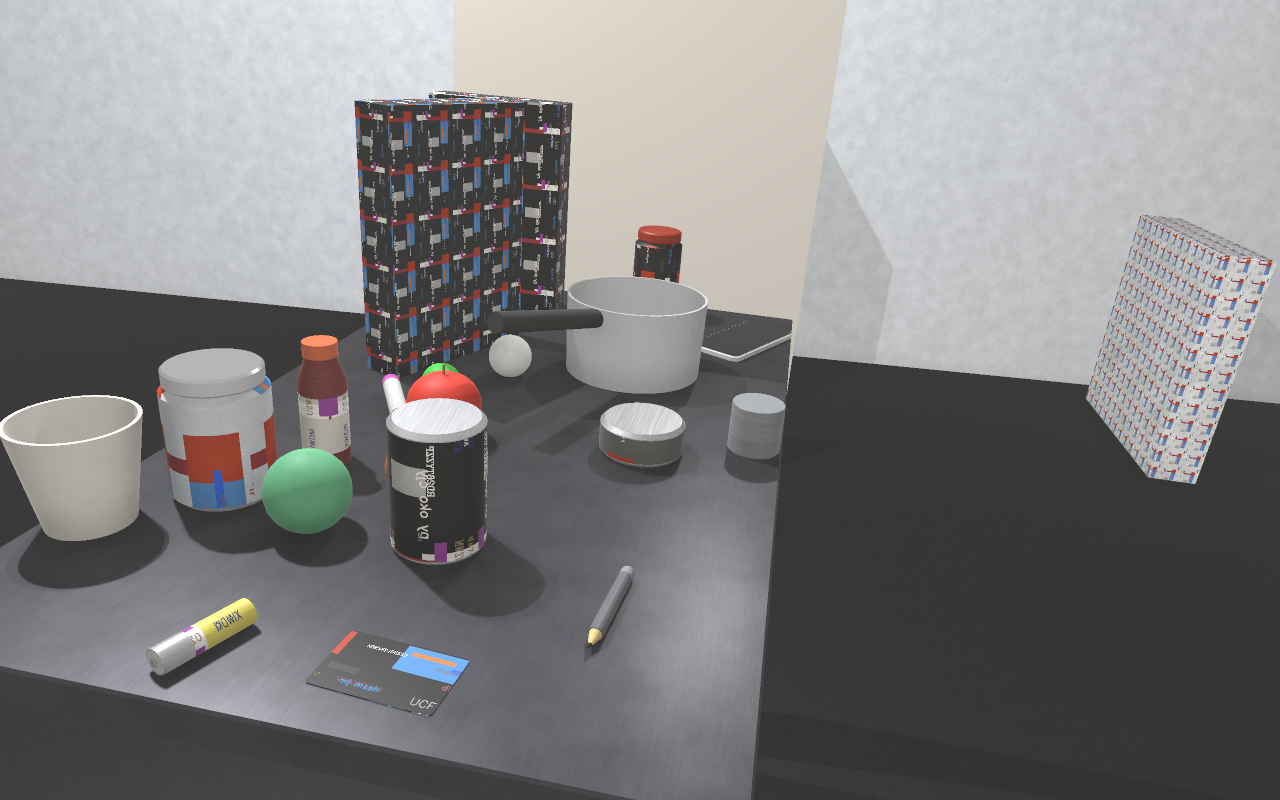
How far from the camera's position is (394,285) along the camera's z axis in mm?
945

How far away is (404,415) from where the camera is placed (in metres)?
0.639

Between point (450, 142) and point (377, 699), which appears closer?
point (377, 699)

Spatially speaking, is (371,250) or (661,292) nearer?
(371,250)

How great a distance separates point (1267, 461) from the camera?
3318mm

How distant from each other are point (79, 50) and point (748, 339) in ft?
12.874

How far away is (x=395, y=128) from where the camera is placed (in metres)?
0.887

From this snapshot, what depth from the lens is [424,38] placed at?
3.632 m

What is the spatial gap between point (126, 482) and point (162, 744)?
1272 millimetres

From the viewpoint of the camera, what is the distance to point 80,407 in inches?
26.81

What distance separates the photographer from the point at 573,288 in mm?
1060

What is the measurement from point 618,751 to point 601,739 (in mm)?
13

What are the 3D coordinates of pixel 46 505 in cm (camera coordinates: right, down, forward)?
(-43.4, 7.7, 63.1)

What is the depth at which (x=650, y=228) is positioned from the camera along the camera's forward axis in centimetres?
125.7

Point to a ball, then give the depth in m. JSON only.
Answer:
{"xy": [307, 491], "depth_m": 0.646}

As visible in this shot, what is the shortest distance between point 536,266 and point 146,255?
364.5 cm

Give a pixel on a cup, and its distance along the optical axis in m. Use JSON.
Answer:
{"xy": [78, 472], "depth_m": 0.621}

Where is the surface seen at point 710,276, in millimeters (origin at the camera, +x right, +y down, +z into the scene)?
(114, -199, 1390)

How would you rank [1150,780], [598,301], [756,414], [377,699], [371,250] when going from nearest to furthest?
[377,699]
[756,414]
[371,250]
[598,301]
[1150,780]
